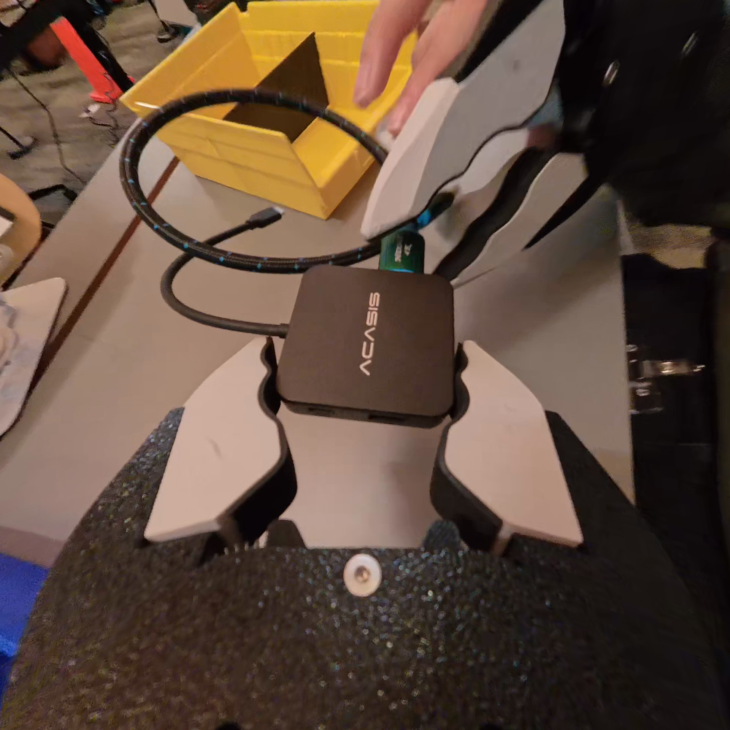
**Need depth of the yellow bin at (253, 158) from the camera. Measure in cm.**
32.0

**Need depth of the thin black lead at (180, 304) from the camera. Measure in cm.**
13.7

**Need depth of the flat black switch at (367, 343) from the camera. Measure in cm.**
10.8

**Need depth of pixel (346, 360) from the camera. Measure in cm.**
10.5

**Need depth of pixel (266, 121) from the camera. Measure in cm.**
38.2

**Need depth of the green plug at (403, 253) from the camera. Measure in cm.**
13.1

